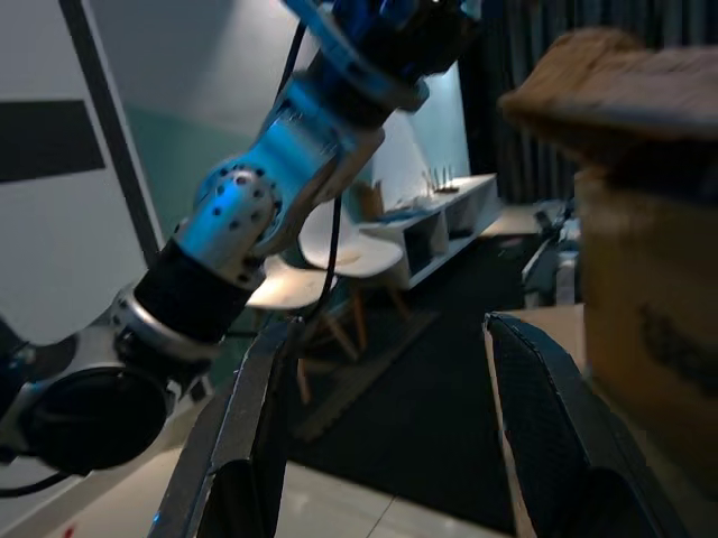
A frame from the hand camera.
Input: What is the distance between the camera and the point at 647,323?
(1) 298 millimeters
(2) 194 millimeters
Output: (1) 298 millimeters
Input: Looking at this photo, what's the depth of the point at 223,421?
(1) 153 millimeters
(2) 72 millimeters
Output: (2) 72 millimeters
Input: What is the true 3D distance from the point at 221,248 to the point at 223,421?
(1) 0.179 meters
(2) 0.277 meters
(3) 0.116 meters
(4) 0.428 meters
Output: (1) 0.179 meters
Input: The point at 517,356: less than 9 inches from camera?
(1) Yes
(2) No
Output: (1) Yes
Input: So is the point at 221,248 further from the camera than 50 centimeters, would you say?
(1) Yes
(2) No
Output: (2) No
